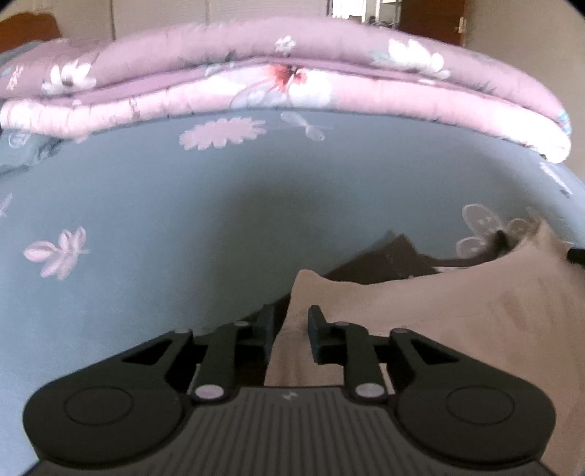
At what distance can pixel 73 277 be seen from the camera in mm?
214

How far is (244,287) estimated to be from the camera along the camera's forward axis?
21.7cm

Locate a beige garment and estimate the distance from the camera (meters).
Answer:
[439, 322], 0.162 meters

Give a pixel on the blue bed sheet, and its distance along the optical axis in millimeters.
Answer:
(182, 219), 271 millimeters

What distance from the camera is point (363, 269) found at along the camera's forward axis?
0.214 metres

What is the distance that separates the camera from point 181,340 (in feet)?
0.280

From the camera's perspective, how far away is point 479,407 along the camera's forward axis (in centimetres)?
4.5

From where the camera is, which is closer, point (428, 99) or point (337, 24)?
point (337, 24)

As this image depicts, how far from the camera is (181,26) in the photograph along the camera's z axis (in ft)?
1.234

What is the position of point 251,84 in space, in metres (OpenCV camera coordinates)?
(-0.072, -0.305, 0.445)

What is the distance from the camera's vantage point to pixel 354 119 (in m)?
0.472

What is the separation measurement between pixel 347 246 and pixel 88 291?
253 mm

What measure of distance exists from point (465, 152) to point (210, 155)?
451 mm

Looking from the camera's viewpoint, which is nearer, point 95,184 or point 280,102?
point 95,184

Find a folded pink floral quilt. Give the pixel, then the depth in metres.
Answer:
(293, 84), 0.449 metres

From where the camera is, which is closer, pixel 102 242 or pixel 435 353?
pixel 435 353

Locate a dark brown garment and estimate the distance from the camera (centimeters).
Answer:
[387,256], 21.7 centimeters

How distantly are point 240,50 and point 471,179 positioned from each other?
45.9cm

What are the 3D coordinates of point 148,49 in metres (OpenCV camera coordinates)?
(-0.273, -0.381, 0.370)

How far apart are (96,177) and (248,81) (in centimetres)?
31.9

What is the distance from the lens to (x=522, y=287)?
6.57 inches
